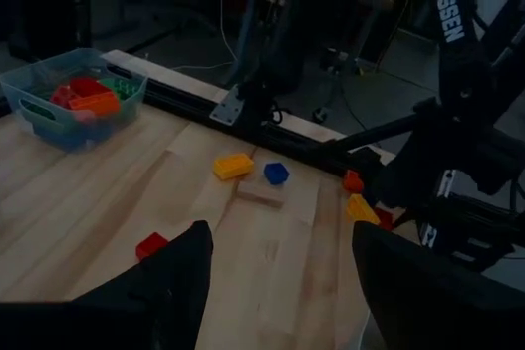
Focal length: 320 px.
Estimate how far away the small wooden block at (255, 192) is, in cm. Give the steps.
Physical size ~ 7.9 cm
Opposite edges: (237, 188), (284, 199)
Apparent size = sqrt((284 - 237)**2 + (199 - 188)**2) = 48 px
Distance = focal length * physical size / apparent size = 320 * 7.9 / 48 = 52.7 cm
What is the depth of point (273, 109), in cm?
64.8
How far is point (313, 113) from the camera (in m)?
2.78
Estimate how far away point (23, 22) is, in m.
2.09
